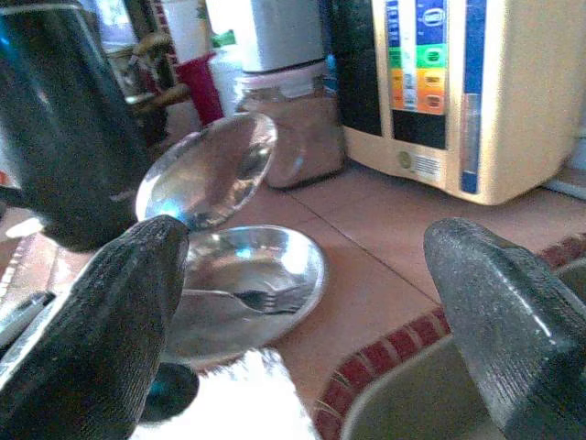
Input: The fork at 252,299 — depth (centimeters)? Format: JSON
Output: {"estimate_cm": 29.5}
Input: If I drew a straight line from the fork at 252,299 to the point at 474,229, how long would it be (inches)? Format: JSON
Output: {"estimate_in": 9.2}
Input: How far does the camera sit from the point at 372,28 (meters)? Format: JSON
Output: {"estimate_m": 0.356}
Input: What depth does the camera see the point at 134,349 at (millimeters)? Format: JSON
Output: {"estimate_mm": 66}
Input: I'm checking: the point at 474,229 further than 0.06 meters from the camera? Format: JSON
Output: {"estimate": true}
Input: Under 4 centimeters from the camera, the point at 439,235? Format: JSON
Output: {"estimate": false}
